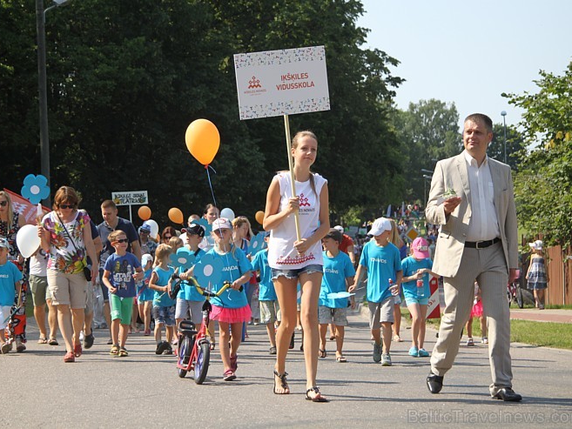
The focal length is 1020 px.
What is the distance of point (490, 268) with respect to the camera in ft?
25.7

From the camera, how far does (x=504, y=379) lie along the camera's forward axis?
301 inches

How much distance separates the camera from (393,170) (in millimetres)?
50932

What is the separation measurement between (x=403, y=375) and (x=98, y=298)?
26.3 feet

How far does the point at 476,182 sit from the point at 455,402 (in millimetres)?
1688

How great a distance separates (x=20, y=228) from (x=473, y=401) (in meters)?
7.28

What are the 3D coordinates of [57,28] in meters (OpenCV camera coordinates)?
(-7.44, -6.08, 33.31)

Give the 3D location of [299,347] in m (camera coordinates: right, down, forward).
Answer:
(0.19, 1.81, 13.91)

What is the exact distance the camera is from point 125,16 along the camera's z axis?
35.3 metres

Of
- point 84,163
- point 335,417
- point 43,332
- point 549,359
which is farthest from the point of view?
point 84,163

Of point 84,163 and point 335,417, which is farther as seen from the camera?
point 84,163

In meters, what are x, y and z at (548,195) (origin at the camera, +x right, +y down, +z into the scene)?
(7.12, -0.52, 27.71)

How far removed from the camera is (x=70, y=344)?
11.4 metres

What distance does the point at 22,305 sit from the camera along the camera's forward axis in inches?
508

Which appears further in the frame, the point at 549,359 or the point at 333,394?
the point at 549,359

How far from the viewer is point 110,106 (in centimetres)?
3794

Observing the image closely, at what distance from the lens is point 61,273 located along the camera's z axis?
11301mm

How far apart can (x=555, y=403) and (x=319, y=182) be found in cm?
247

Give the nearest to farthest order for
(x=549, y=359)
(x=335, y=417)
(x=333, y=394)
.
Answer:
(x=335, y=417) < (x=333, y=394) < (x=549, y=359)

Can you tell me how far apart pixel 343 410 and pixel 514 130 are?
2147cm

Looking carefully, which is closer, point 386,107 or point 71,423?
point 71,423

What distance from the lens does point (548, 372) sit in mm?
10286

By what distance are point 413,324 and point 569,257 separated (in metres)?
11.7
